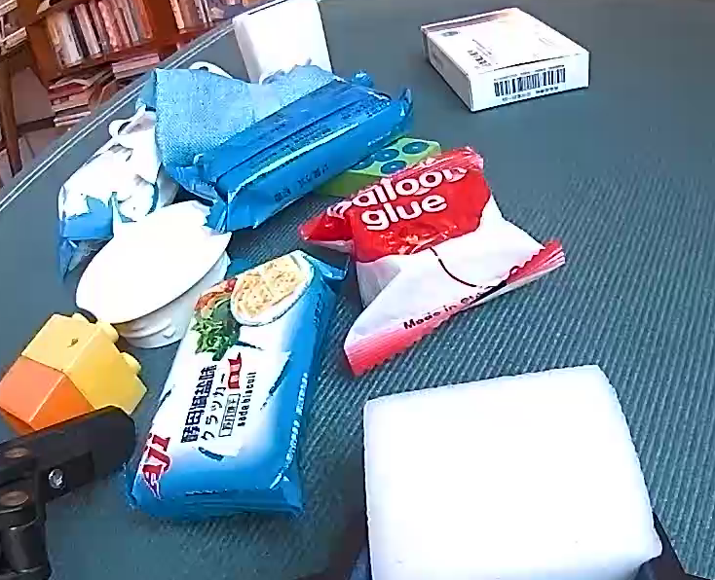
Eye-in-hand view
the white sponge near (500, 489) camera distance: 99 millimeters
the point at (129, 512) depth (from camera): 157 millimeters
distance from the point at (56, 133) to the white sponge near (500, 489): 2645 millimeters
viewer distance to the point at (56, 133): 2268 millimeters
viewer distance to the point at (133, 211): 245 millimeters
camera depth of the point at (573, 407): 108 millimeters
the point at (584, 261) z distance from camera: 181 millimeters
